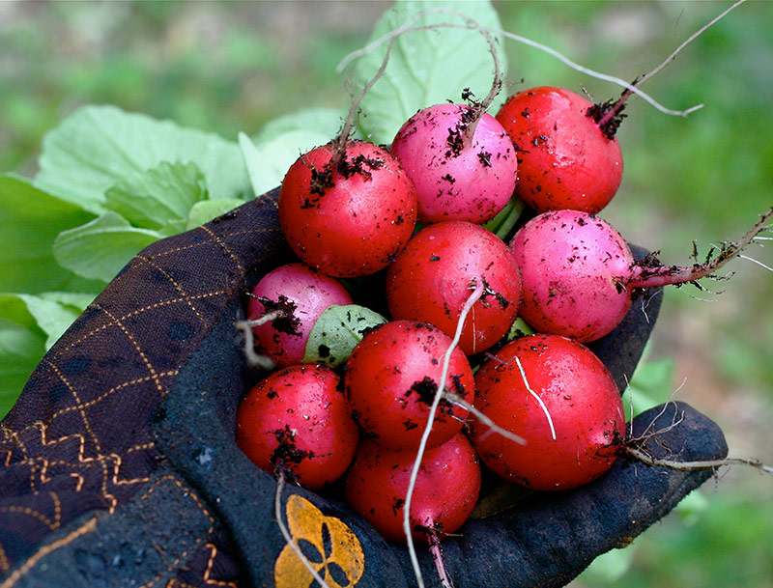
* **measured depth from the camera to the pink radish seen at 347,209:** 0.21 metres
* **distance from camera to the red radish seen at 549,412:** 0.21 metres
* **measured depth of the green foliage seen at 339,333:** 0.22 metres
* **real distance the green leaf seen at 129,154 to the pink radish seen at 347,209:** 0.13 metres
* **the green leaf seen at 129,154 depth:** 0.32 metres
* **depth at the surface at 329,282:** 0.23 metres
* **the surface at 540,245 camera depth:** 0.23 metres
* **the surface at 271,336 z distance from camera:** 0.22 metres
